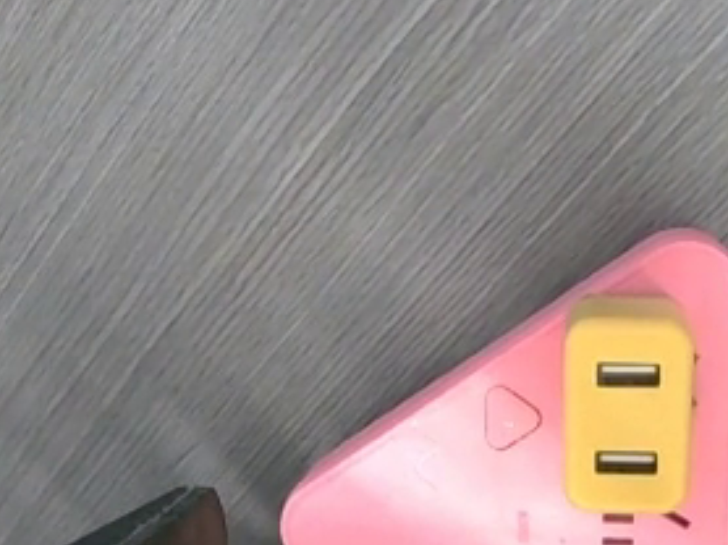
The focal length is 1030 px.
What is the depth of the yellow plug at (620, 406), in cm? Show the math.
Real size ≈ 2.5 cm
Edges: (564, 406), (692, 406)
Apparent size = 692 - 564 = 128 px
Depth = focal length · real size / apparent size = 1030 · 2.5 / 128 = 20.1 cm
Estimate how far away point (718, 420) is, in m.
0.236
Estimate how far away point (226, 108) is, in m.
0.298
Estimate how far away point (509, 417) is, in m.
0.252
